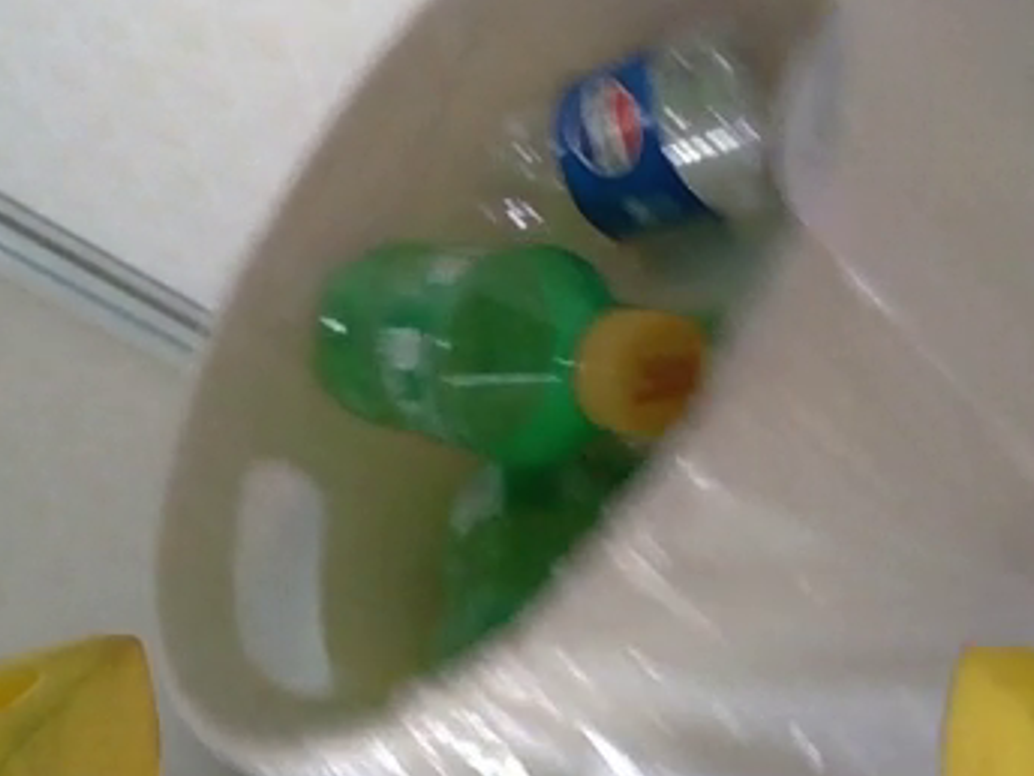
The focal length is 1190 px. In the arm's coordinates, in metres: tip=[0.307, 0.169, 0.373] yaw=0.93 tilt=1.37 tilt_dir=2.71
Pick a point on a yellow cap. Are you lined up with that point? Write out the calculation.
Yellow cap: at (641, 359)
Where the gripper would land if lowered straight down: below the image
Gap right in the image ≈ -0.073 m
Gap up in the image ≈ 0.154 m
Image right, in the arm's axes = (cos(yaw), sin(yaw)) = (cos(0.93), sin(0.93)) = (0.598, 0.802)
Image up, in the arm's axes = (-sin(yaw), cos(yaw)) = (-0.802, 0.598)
Move = gap right · image right + gap up · image up = -0.073 · (0.598, 0.802) + 0.154 · (-0.802, 0.598) = (-0.167, 0.034) m
Goal = tip + move = (0.307, 0.169) + (-0.167, 0.034) = (0.140, 0.203) m
Length of the move = √((-0.167)² + 0.034²) = 0.170 m
Lined up (within 0.02 m)? 0.170 ≥ 0.02, so no
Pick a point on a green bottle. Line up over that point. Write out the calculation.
Green bottle: at (506, 356)
Where the gripper would land if lowered straight down: below the image
Gap right in the image ≈ -0.109 m
Gap up in the image ≈ 0.169 m
Image right, in the arm's axes = (cos(yaw), sin(yaw)) = (cos(0.93), sin(0.93)) = (0.598, 0.802)
Image up, in the arm's axes = (-sin(yaw), cos(yaw)) = (-0.802, 0.598)
Move = gap right · image right + gap up · image up = -0.109 · (0.598, 0.802) + 0.169 · (-0.802, 0.598) = (-0.201, 0.014) m
Goal = tip + move = (0.307, 0.169) + (-0.201, 0.014) = (0.106, 0.183) m
Length of the move = √((-0.201)² + 0.014²) = 0.201 m
Already lined up (within 0.02 m)? 0.201 ≥ 0.02, so no
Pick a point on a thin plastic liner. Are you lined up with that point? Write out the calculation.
Thin plastic liner: at (1020, 344)
Where the gripper would land if lowered straight down: below the image
Gap right in the image ≈ 0.017 m
Gap up in the image ≈ 0.085 m
Image right, in the arm's axes = (cos(yaw), sin(yaw)) = (cos(0.93), sin(0.93)) = (0.598, 0.802)
Image up, in the arm's axes = (-sin(yaw), cos(yaw)) = (-0.802, 0.598)
Move = gap right · image right + gap up · image up = 0.017 · (0.598, 0.802) + 0.085 · (-0.802, 0.598) = (-0.058, 0.064) m
Goal = tip + move = (0.307, 0.169) + (-0.058, 0.064) = (0.249, 0.233) m
Length of the move = √((-0.058)² + 0.064²) = 0.086 m
Lined up (within 0.02 m)? 0.086 ≥ 0.02, so no
